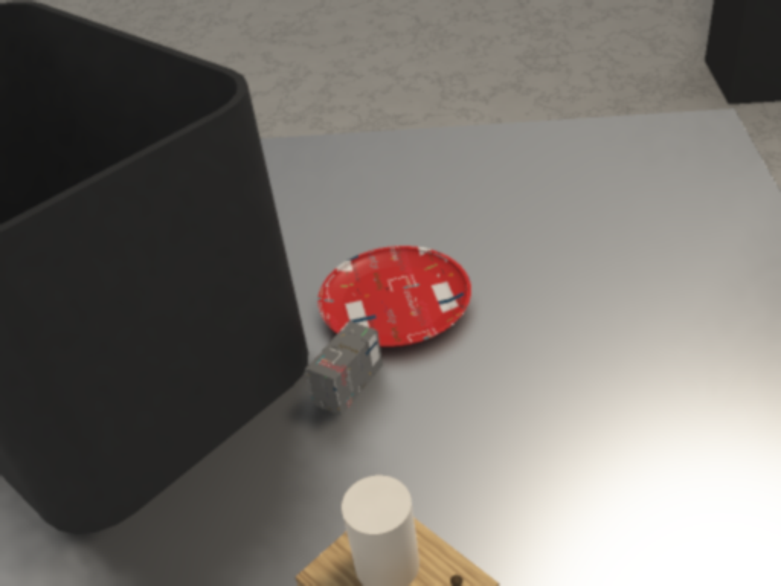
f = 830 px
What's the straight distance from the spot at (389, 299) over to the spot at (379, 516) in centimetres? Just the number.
28.1
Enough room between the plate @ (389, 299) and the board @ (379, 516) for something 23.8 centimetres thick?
No.
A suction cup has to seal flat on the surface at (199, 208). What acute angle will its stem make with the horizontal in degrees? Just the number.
0
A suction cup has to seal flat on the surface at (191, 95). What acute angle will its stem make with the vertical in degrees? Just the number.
90
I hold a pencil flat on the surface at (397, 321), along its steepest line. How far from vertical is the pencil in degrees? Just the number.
90
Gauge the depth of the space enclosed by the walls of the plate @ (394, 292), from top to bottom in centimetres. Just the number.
0.8
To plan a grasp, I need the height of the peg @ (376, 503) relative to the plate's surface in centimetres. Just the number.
6.2
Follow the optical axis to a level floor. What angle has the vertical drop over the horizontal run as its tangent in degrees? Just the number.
40
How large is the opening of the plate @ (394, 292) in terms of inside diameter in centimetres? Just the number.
12.6
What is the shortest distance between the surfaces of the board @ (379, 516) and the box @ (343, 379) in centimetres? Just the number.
9.0
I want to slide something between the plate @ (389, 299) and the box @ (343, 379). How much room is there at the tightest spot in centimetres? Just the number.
0.6
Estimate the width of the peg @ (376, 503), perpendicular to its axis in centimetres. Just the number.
4.0
